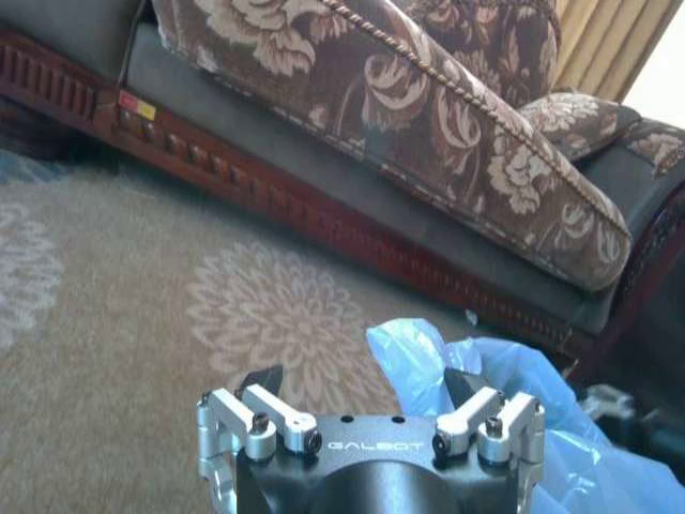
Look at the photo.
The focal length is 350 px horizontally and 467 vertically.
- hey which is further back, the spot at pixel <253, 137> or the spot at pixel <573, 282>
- the spot at pixel <573, 282>
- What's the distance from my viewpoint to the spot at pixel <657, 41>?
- 2408 mm
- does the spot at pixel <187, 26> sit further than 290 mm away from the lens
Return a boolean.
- true
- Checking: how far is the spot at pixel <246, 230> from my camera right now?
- 839 mm
